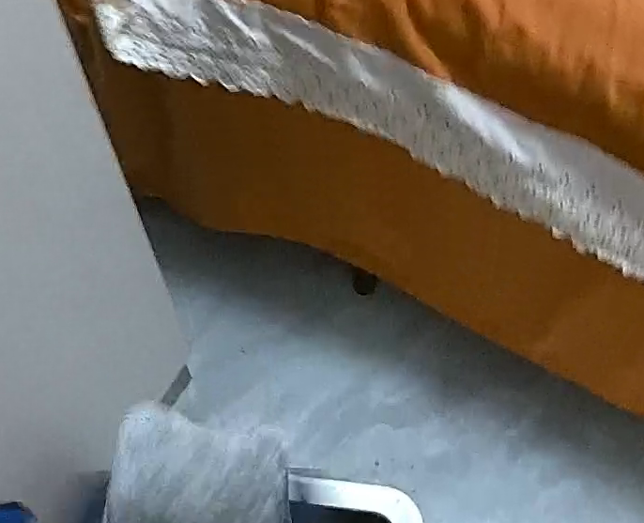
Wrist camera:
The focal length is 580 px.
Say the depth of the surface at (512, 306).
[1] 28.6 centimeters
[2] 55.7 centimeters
[2] 55.7 centimeters
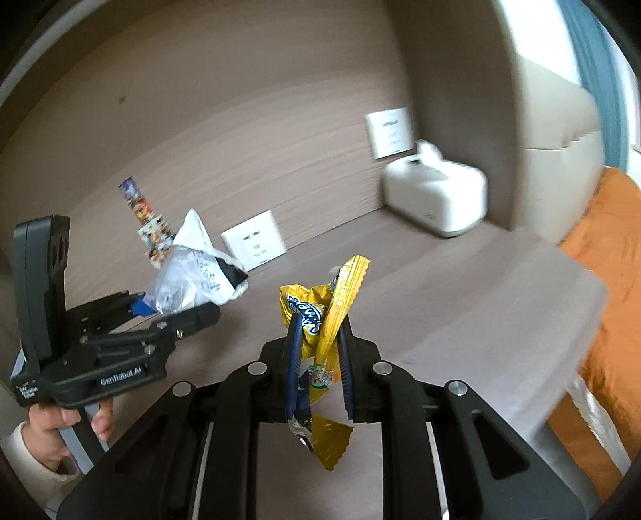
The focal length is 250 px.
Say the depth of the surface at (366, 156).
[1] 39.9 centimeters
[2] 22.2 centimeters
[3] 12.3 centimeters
[1] 39.9 centimeters
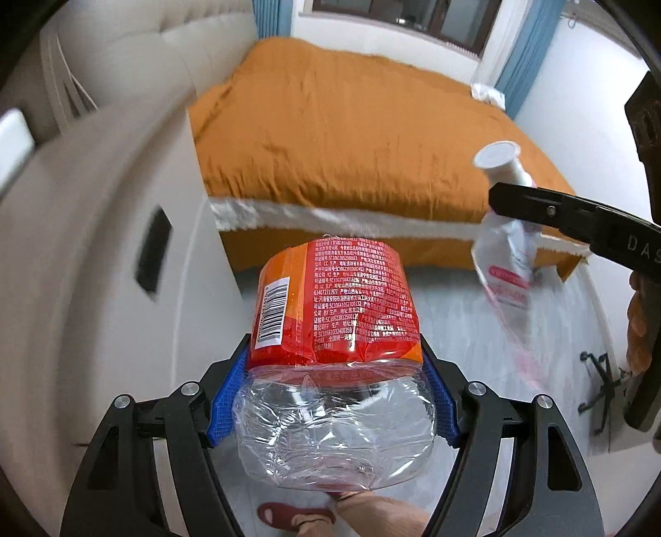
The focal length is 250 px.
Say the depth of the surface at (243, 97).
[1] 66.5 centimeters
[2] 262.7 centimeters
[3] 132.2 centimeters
[1] 66.5 centimeters
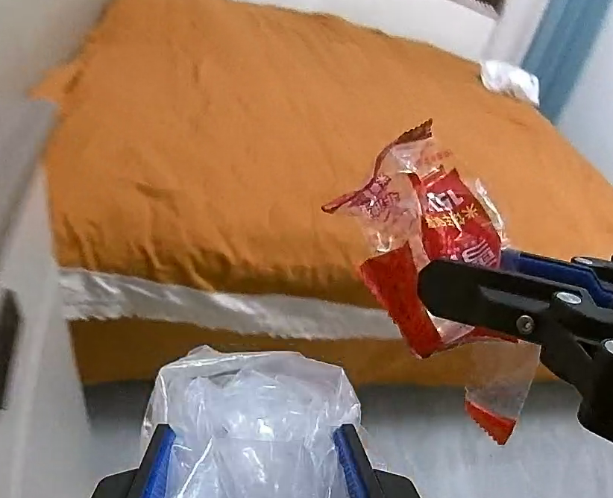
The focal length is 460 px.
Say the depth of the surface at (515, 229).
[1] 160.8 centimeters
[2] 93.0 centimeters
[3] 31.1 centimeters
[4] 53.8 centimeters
[2] 93.0 centimeters
